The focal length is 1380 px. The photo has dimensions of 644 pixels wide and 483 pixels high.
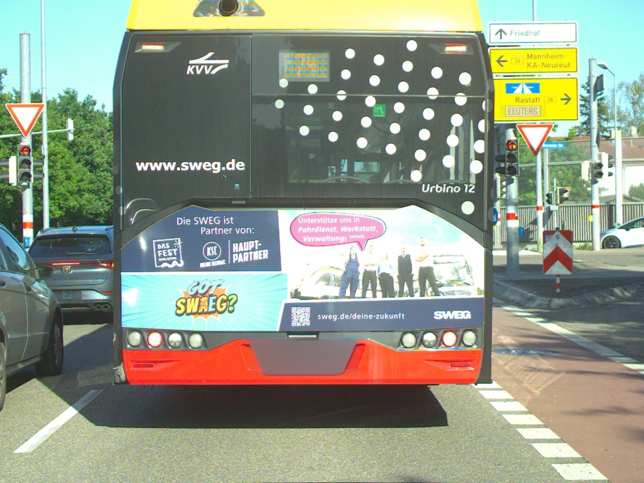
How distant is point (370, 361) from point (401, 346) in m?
0.23

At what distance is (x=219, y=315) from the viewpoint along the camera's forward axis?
29.7ft

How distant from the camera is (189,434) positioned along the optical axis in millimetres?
9774

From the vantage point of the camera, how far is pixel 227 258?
9.09 m

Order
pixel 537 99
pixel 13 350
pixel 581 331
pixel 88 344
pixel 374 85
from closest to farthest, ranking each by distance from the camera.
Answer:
pixel 374 85
pixel 13 350
pixel 88 344
pixel 581 331
pixel 537 99

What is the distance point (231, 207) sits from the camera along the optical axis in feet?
29.9

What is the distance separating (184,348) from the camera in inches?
359

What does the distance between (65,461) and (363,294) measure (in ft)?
7.13

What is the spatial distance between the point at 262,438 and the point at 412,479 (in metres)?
1.67

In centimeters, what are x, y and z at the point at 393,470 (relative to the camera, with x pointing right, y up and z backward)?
(43, -138, -839)

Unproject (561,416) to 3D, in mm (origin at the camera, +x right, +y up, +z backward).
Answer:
(1848, -1343, -10612)

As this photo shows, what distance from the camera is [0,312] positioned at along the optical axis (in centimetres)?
1075

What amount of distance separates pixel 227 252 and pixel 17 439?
2.13 m

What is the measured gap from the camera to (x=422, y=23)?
9056 mm

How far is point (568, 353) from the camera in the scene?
50.9ft

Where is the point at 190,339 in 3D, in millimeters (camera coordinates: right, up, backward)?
(-867, -638, -9107)

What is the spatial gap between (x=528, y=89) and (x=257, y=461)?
22.9m

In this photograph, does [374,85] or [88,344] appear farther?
[88,344]

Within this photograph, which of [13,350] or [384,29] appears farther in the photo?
[13,350]

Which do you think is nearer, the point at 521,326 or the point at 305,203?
the point at 305,203

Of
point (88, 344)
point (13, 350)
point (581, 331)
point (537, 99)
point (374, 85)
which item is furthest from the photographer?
point (537, 99)

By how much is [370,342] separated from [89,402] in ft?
11.0

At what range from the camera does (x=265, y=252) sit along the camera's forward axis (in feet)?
29.7
